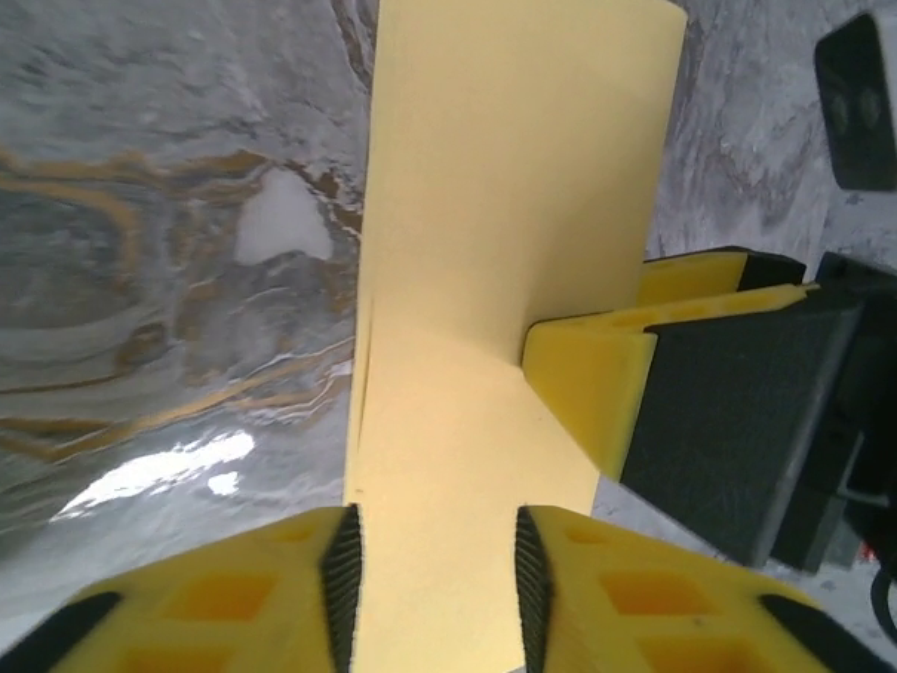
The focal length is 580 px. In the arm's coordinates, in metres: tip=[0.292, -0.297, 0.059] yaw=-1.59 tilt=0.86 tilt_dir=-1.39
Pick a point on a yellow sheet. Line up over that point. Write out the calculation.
Yellow sheet: at (522, 83)
Going straight down, the gripper lands at: (276, 445)
Gap right in the picture ~ 0.067 m
Gap up in the picture ~ 0.073 m
Picture right, in the arm's axes = (cos(yaw), sin(yaw)) = (cos(-1.59), sin(-1.59)) = (-0.019, -1.000)
Picture up, in the arm's axes = (-sin(yaw), cos(yaw)) = (1.000, -0.019)
Move = gap right * picture right + gap up * picture up = 0.067 * (-0.019, -1.000) + 0.073 * (1.000, -0.019) = (0.072, -0.068) m
Goal = tip + move = (0.292, -0.297) + (0.072, -0.068) = (0.364, -0.365) m
Distance to move = sqrt(0.072**2 + (-0.068)**2) = 0.099 m
Lined up before moving (within 0.02 m)? 0.099 >= 0.02, so no
